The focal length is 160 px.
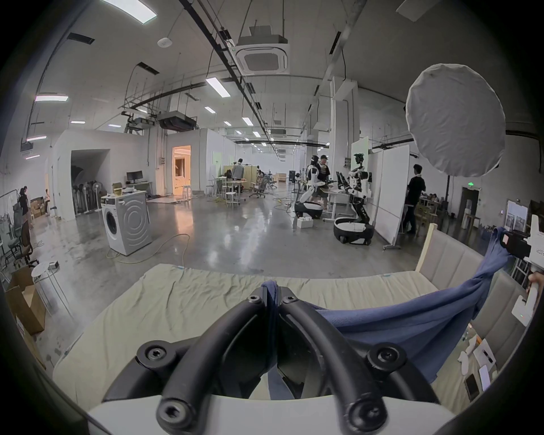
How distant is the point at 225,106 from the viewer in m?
5.821

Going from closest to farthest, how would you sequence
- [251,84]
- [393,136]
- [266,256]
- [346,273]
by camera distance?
[346,273], [266,256], [251,84], [393,136]

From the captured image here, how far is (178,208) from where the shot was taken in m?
4.518

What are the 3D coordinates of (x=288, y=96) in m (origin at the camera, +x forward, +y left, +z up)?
(5.526, -0.665, 5.123)

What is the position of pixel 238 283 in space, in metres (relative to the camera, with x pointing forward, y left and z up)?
(0.862, 0.194, -0.371)

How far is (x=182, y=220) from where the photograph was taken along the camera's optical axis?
3.396 m

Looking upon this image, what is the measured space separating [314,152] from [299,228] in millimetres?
4644

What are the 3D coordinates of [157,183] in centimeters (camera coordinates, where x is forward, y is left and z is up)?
(573.2, 492.9, 147.3)

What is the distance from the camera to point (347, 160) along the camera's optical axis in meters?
5.106

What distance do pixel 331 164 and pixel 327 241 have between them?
3.771 metres

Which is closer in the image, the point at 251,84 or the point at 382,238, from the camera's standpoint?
the point at 382,238

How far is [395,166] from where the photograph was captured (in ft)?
7.316

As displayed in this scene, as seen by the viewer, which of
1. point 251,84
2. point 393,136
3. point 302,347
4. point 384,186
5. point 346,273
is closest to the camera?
point 302,347

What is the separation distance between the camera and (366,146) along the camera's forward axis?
3095 millimetres

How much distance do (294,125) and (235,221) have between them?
6.059 m

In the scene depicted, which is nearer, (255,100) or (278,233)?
(278,233)

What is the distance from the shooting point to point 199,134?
5889mm

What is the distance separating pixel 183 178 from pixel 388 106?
31.913ft

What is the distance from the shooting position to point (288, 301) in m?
0.083

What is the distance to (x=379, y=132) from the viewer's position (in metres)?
5.365

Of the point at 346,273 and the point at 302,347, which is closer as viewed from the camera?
the point at 302,347

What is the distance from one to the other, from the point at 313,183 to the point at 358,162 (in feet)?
4.727

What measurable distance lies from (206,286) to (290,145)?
693.5 centimetres
